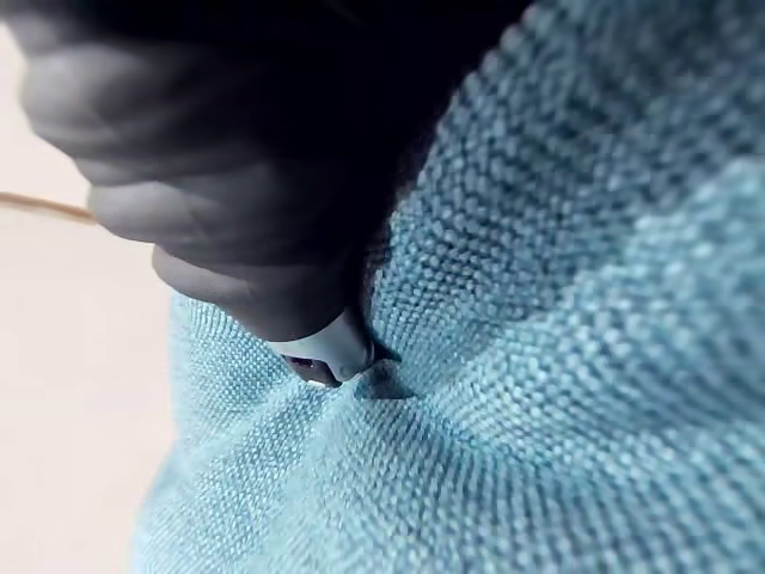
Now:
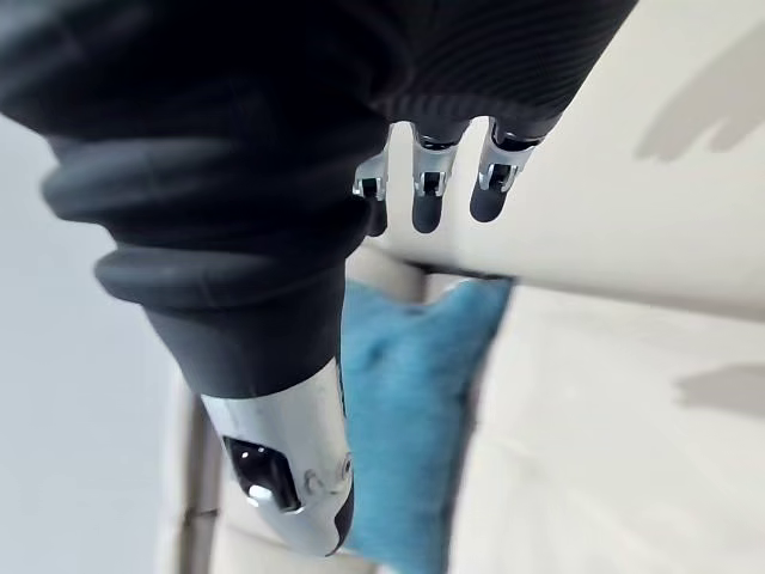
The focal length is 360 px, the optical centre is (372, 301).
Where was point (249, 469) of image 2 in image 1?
on the gripper
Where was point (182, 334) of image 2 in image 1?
on the gripper
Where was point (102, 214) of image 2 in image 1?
on the gripper
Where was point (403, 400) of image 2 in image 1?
out of view
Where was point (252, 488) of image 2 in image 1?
on the gripper
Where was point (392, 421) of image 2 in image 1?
out of view
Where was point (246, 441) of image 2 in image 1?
on the gripper
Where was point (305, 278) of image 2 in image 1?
on the gripper
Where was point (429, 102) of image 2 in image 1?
on the gripper
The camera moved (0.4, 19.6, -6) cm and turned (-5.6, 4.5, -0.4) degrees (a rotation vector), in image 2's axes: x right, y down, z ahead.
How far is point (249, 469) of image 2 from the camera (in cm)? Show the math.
Same point in image 1: it moves with the camera, so can't triangulate
Estimated depth: about 8.1 cm
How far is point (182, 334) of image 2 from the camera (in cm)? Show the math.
Same point in image 1: it moves with the camera, so can't triangulate
Estimated depth: about 6.7 cm
